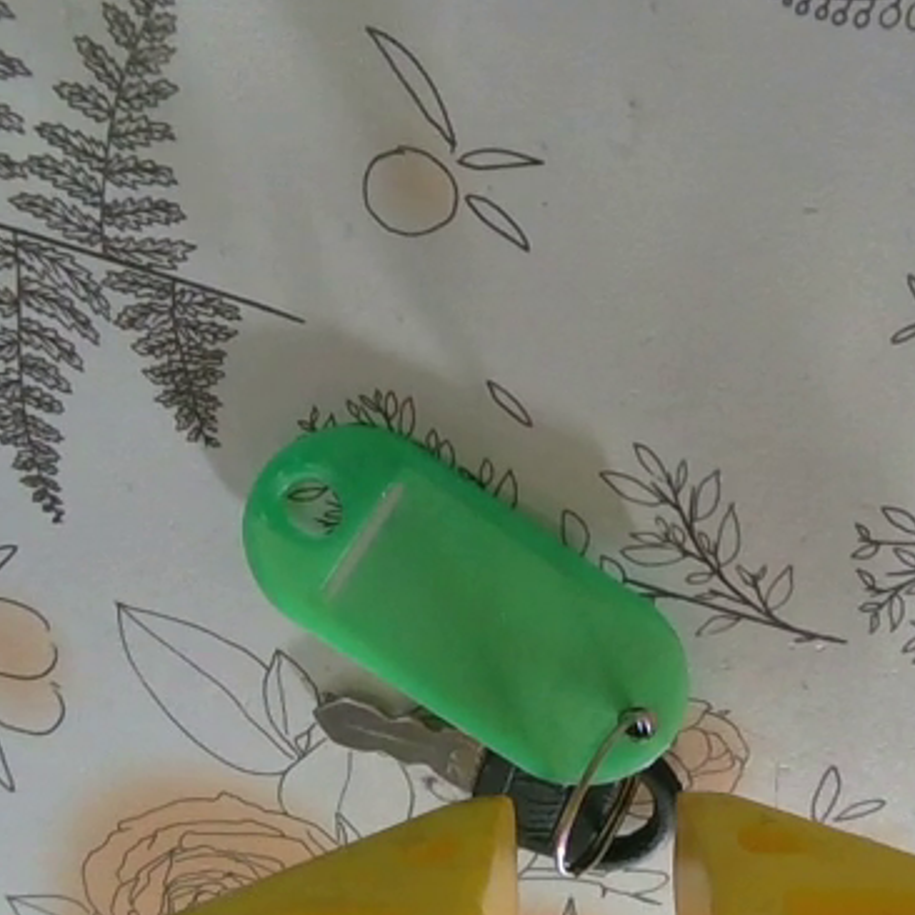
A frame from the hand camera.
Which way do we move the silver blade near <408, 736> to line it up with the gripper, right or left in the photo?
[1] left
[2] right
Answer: 2
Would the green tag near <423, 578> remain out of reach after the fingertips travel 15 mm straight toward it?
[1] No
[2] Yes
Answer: 2
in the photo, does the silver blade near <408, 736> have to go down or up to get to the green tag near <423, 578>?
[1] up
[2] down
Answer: 1
